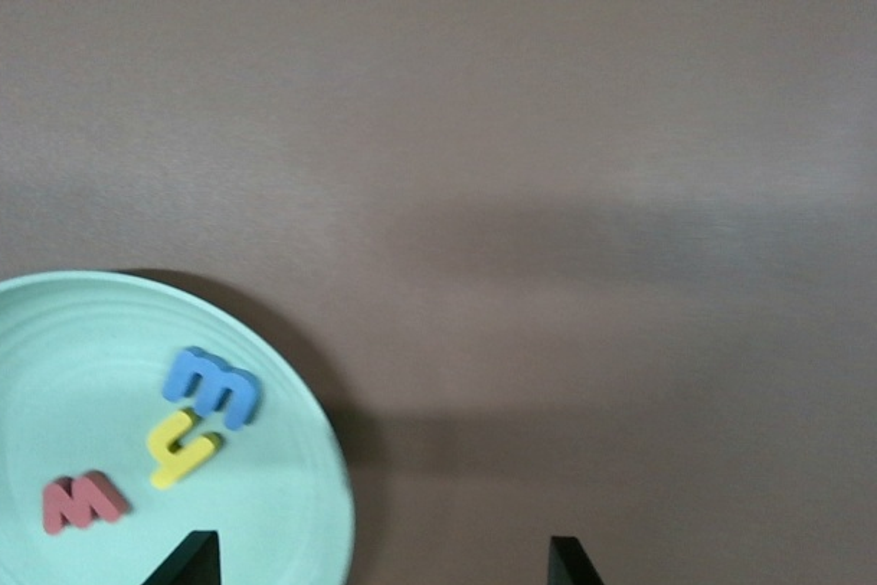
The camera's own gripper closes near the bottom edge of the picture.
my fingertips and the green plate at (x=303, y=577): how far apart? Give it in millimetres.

102 mm

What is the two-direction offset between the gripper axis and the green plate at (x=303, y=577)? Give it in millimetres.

left by 42 mm / down by 45 mm

